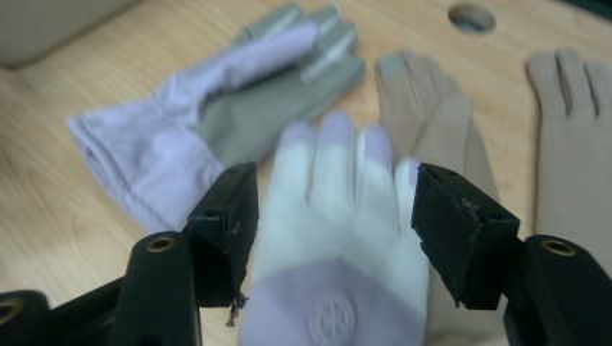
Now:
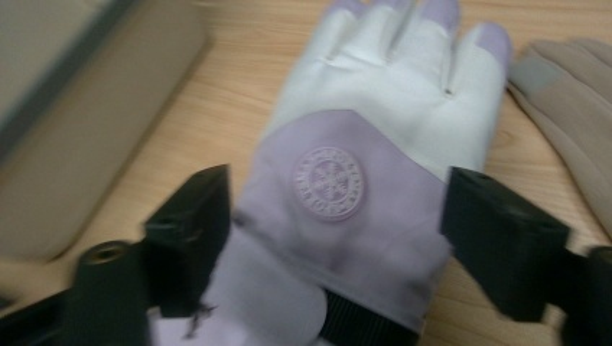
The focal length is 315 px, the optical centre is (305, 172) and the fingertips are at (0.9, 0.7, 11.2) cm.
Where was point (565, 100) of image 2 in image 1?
[397, 86]
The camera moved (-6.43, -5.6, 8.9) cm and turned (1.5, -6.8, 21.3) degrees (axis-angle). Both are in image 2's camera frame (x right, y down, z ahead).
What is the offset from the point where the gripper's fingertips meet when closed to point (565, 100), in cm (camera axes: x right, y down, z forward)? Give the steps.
Match in image 1: (397, 86)
Lens distortion: small
With the camera's turn undone = (397, 86) rotated by (-1.5, 6.8, -21.3) degrees = (400, 57)
Shift in x = 400 − 565 = -165 px
Pixels from centre = 400 − 305 = 95 px
Depth = (focal length × move right − pixels from centre × move ahead) ÷ shift = (315 × (-6.43) − 95 × 8.9) ÷ (-165) = (-2025.45 − 845.5) ÷ (-165) = -2870.95 ÷ (-165) = 17.4 cm
Right of the camera ≈ 14.5 cm
Down from the camera ≈ -4.1 cm
Offset = (right, down, depth) − fingertips = (14.5, -4.1, 17.4) − (0.9, 0.7, 11.2) = (13.6, -4.8, 6.2) cm
Between the fingers? no
